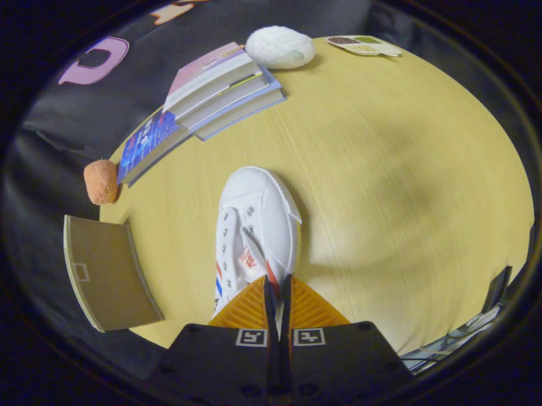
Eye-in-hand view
Looking at the yellow table at (394, 170) and the blue book at (151, 144), the camera sits closer to the yellow table.
Between the blue book at (151, 144) and the yellow table at (394, 170), the distance is 44.1 cm.
In this image, the depth of the spot at pixel (313, 295) is roughly 10.7 cm.
Of the spot at pixel (195, 327) and the spot at pixel (319, 202), the one farther from the camera is the spot at pixel (319, 202).
